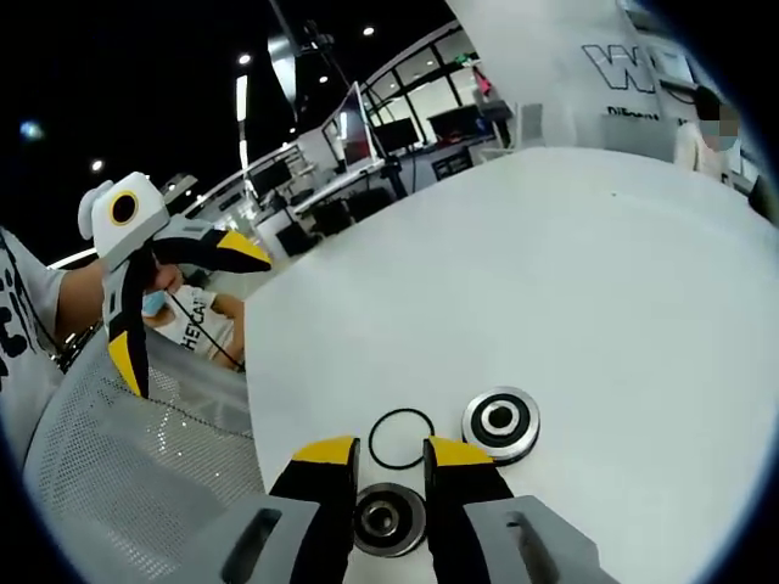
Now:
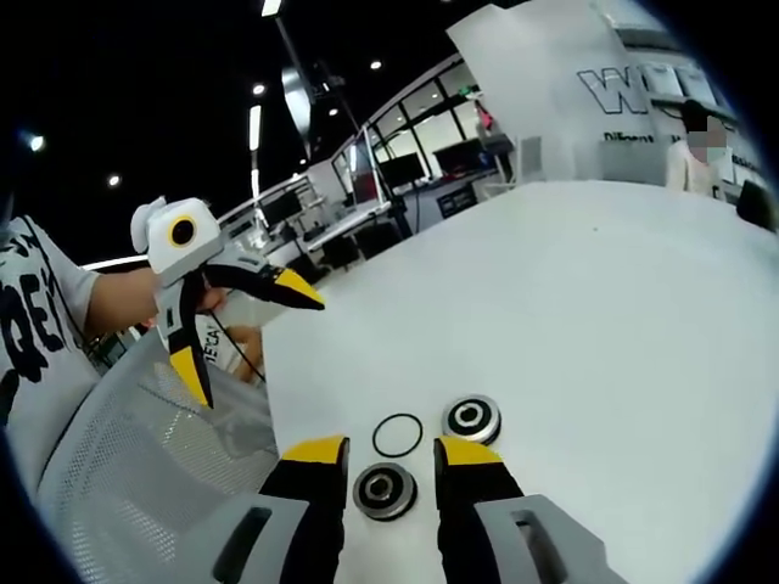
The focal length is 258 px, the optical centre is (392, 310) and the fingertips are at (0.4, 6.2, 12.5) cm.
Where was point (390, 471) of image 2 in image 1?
[393, 496]
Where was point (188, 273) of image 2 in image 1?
[133, 252]
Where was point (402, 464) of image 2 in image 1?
[409, 482]
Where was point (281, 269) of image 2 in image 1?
[228, 231]
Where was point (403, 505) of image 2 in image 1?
[414, 541]
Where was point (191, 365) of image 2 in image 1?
[125, 352]
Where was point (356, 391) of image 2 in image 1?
[347, 377]
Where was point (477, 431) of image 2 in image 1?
[513, 441]
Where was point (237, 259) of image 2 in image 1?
[183, 230]
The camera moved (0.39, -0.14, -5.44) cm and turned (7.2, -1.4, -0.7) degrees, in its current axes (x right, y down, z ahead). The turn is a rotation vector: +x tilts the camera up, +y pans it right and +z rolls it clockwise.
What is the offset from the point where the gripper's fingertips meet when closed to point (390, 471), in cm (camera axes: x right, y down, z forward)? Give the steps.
Match in image 1: (393, 496)
Lens distortion: too large to triangulate
Estimated depth ≈ 14.6 cm
Right of the camera ≈ -0.1 cm
Down from the camera ≈ 10.6 cm
From the fingertips = (right, down, depth) - fingertips = (-0.1, 10.6, 14.6) - (0.4, 6.2, 12.5) = (-0.5, 4.4, 2.1) cm
Between the fingers? no
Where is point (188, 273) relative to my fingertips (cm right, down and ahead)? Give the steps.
Match in image 1: (133, 252)
Lens distortion: too large to triangulate
Estimated depth ≈ 18.6 cm
Right of the camera ≈ -19.3 cm
Down from the camera ≈ -3.5 cm
From the fingertips = (right, down, depth) - fingertips = (-19.3, -3.5, 18.6) - (0.4, 6.2, 12.5) = (-19.7, -9.7, 6.1) cm
Between the fingers? no
